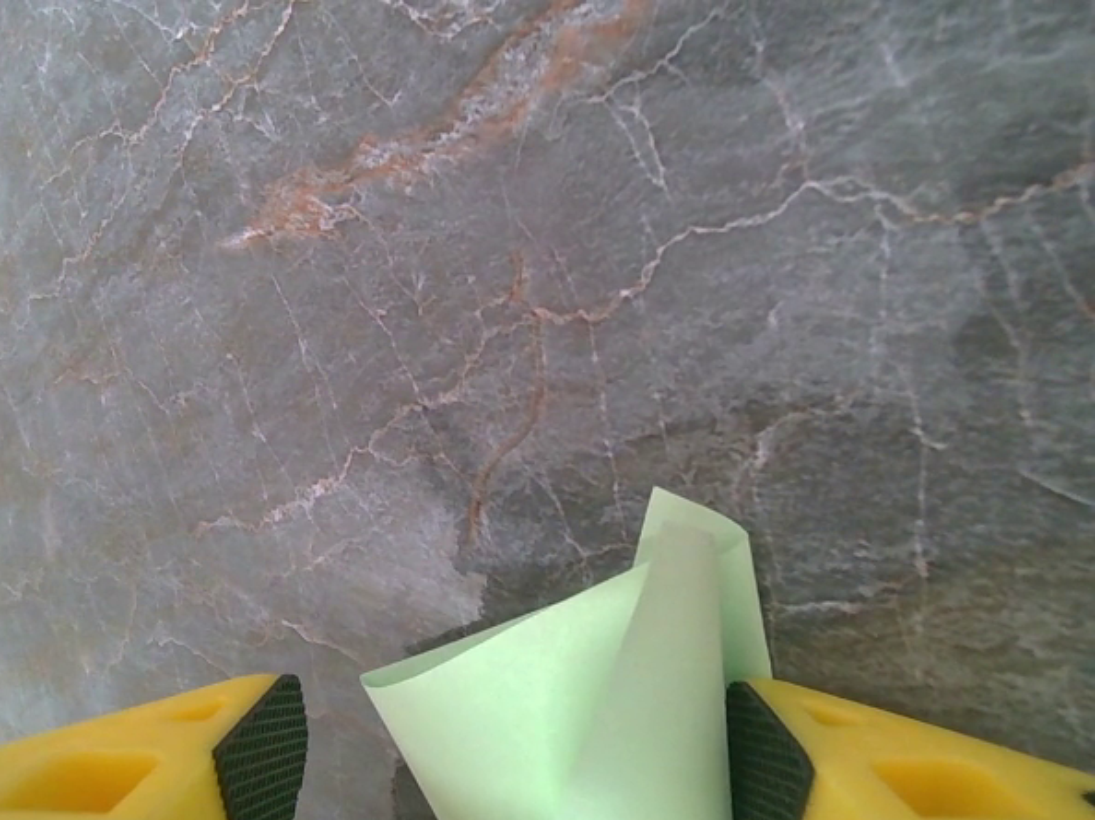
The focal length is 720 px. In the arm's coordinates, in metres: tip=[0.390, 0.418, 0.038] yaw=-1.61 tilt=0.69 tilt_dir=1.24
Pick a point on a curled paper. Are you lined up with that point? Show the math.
Curled paper: pixel (544, 736)
Spot straight below the gripper: (581, 654)
Gap right in the picture ~ -0.006 m
Gap up in the picture ~ -0.016 m
Picture right, in the arm's axes = (cos(yaw), sin(yaw)) = (cos(-1.61), sin(-1.61)) = (-0.039, -0.999)
Picture up, in the arm's axes = (-sin(yaw), cos(yaw)) = (0.999, -0.039)
Move = gap right * picture right + gap up * picture up = -0.006 * (-0.039, -0.999) + (-0.016) * (0.999, -0.039) = (-0.016, 0.007) m
Target = tip + move = (0.390, 0.418) + (-0.016, 0.007) = (0.374, 0.425) m
Distance to move = sqrt((-0.016)**2 + 0.007**2) = 0.017 m
Lined up (within 0.02 m)? 0.017 < 0.02, so yes
